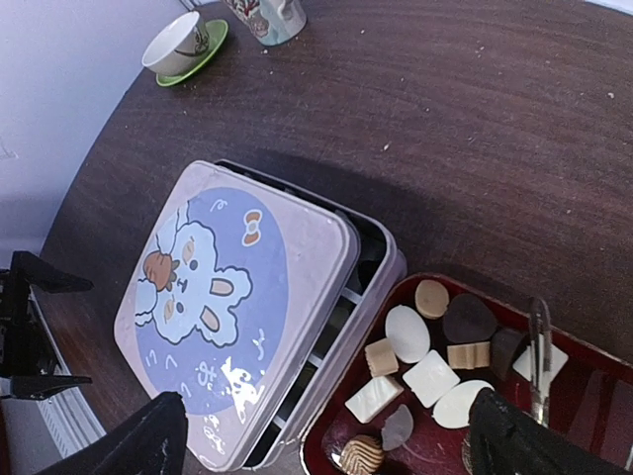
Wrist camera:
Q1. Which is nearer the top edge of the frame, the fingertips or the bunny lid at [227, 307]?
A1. the bunny lid at [227, 307]

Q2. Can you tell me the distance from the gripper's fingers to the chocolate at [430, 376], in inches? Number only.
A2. 4.7

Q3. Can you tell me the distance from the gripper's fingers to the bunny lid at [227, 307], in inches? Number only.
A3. 4.7

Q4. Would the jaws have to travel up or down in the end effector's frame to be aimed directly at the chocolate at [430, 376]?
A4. down

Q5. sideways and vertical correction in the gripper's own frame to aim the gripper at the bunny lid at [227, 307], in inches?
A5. 2.3 left / 1.2 down

